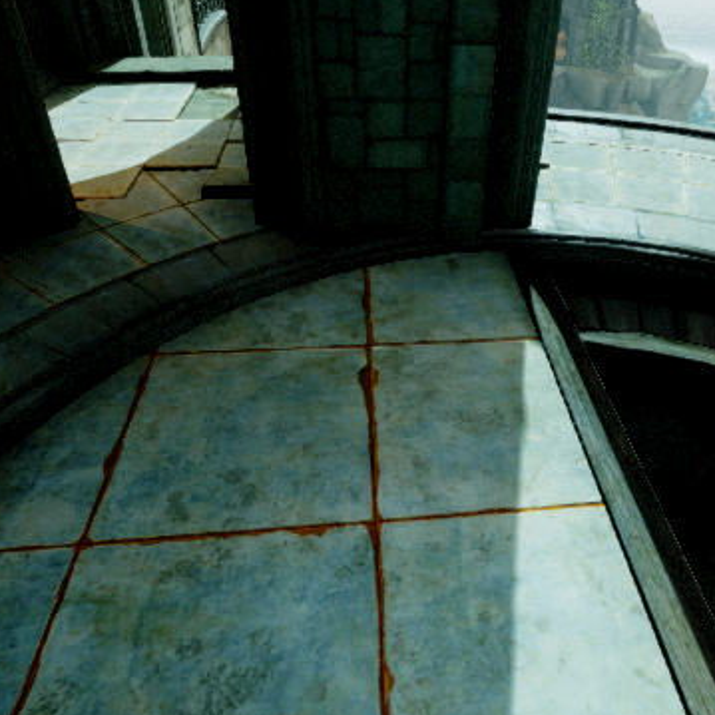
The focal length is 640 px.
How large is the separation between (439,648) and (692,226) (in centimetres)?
518

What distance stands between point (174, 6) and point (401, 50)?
1143 cm

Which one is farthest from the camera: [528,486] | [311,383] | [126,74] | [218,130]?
[126,74]

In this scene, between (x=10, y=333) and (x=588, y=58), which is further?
(x=588, y=58)

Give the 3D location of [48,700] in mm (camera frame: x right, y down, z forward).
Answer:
(-1344, 1514, 3265)

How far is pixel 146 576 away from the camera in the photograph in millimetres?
3696

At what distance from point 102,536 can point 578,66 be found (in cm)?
5017

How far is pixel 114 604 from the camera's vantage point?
359 cm

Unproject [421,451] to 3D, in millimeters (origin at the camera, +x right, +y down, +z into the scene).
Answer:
(445, 597, 4226)

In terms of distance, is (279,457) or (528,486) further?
(279,457)

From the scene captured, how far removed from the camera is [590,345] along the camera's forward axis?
559 centimetres

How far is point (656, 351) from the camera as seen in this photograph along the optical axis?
5.45 m

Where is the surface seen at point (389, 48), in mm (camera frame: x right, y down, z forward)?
(273, -2509, 4957)

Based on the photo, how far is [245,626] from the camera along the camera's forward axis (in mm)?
3442

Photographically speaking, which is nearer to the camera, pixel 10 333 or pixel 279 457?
pixel 279 457

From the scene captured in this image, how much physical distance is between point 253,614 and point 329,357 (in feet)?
6.60

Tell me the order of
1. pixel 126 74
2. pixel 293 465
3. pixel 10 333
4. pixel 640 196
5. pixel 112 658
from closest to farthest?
pixel 112 658, pixel 293 465, pixel 10 333, pixel 640 196, pixel 126 74

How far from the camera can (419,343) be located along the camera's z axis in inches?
200

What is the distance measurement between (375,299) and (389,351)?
0.71 m

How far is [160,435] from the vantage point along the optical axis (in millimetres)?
4468

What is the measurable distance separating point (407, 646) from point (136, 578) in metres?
1.48

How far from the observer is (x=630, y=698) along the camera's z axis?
301cm

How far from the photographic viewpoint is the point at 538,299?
5753 mm
